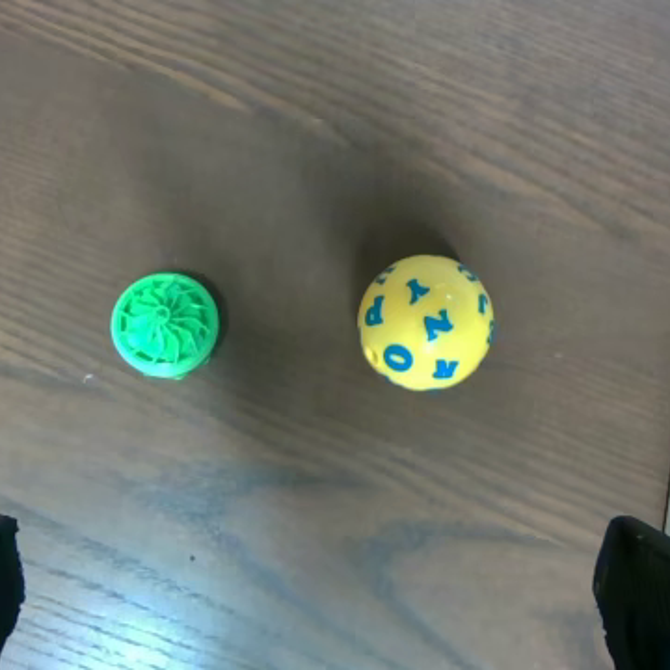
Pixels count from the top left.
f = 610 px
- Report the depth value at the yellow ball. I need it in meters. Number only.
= 0.266
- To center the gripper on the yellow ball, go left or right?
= right
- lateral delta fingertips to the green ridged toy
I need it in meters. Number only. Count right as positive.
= -0.064
